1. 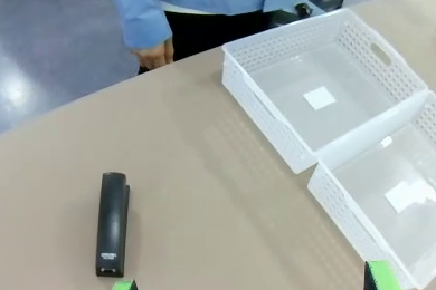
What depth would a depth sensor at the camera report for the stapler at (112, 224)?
Approx. 43.6 centimetres.
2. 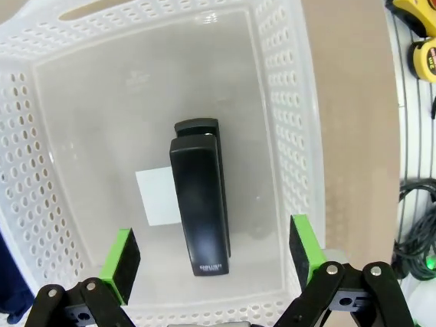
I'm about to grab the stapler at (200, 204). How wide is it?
Approx. 3.1 centimetres.
